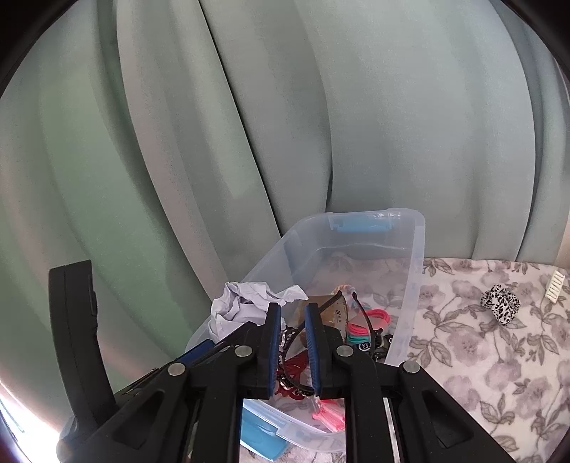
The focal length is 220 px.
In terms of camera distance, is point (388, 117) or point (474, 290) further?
point (474, 290)

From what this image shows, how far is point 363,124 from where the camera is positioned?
0.829 ft

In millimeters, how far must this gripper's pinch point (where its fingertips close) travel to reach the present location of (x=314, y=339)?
44

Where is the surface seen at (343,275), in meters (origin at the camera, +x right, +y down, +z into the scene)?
(0.110, 0.051, 0.425)

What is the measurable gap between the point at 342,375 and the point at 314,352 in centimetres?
1.5

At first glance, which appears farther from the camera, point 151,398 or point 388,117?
point 388,117

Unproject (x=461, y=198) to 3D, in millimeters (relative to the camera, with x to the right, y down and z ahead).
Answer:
(281, -84, 265)

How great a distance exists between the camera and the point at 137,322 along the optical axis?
0.956ft

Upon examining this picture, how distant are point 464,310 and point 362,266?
7.92 inches

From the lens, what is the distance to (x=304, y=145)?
32.4 cm

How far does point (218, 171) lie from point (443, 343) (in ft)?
1.369

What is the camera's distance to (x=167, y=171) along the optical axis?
231mm

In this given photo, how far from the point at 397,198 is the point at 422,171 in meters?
0.065

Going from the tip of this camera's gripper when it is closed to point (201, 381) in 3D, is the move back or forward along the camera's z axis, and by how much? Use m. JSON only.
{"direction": "back", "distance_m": 0.065}

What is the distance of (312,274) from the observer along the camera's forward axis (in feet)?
1.317

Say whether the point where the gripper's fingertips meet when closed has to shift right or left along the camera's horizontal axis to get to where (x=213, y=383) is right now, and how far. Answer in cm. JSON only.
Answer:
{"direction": "left", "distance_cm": 2.5}

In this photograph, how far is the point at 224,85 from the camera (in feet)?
0.854

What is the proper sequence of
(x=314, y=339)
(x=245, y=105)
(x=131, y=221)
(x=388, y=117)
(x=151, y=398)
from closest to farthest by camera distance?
(x=151, y=398) → (x=314, y=339) → (x=388, y=117) → (x=131, y=221) → (x=245, y=105)

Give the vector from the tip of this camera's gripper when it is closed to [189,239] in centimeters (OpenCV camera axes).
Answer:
(-13.1, -5.1, 13.7)

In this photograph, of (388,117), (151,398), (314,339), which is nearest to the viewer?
(151,398)

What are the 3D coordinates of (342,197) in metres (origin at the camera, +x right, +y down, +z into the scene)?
(0.094, -0.092, 0.365)

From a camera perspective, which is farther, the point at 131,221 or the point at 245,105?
the point at 245,105

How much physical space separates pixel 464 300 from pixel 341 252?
0.783 feet

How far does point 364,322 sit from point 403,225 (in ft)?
0.494

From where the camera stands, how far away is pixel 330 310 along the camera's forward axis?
281mm

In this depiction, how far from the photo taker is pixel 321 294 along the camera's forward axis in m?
0.420

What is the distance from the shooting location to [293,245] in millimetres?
355
